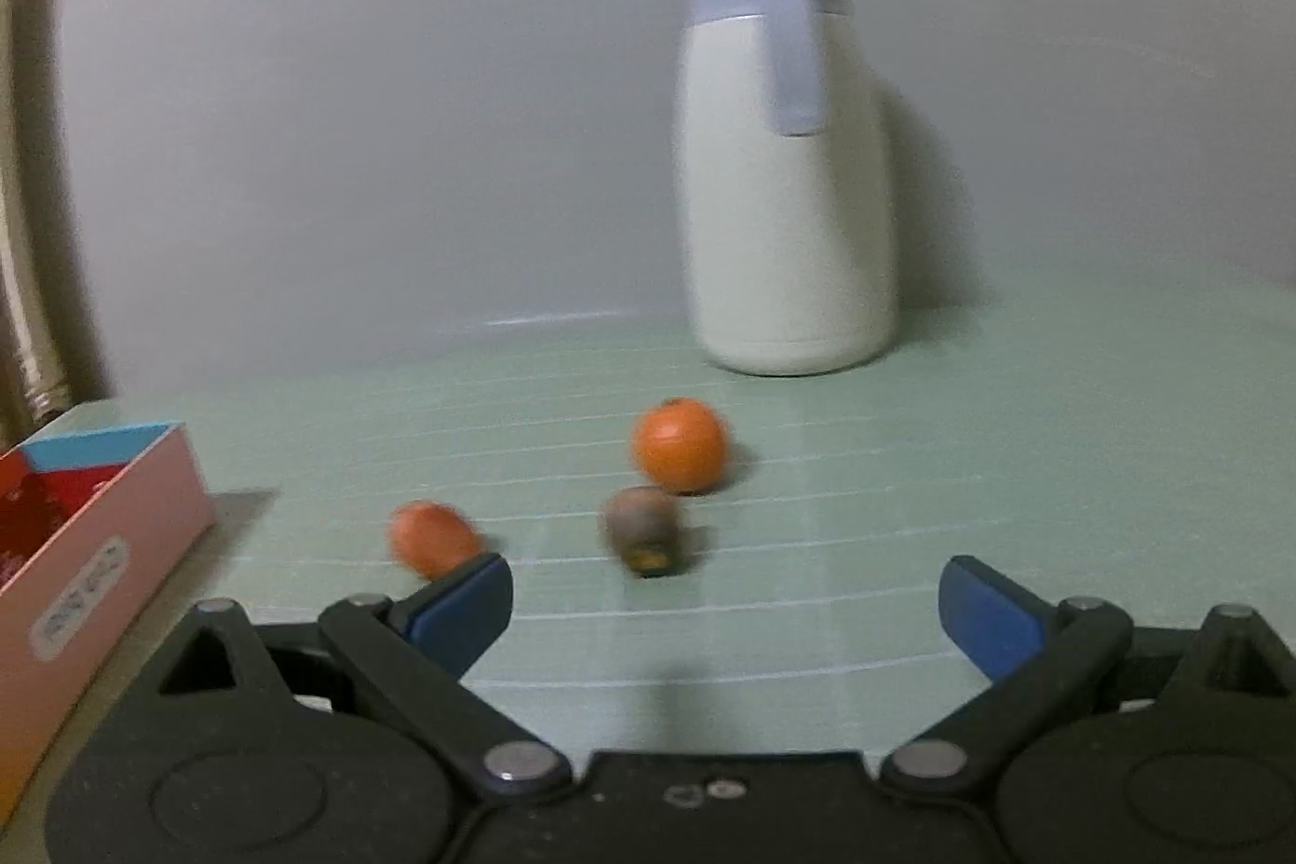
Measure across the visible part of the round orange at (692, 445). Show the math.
Physical size ≈ 4.1 cm
Edges: (630, 445), (728, 445)
Size in pixels = 728 - 630 = 98 px
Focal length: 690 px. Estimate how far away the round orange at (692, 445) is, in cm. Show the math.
Depth = focal length · physical size / size in pixels = 690 · 4.1 / 98 = 28.9 cm
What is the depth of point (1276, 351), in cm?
36.7
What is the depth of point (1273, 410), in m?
0.296
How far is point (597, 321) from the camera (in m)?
0.534
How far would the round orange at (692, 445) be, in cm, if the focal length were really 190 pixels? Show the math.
Depth = focal length · physical size / size in pixels = 190 · 4.1 / 98 = 7.9 cm
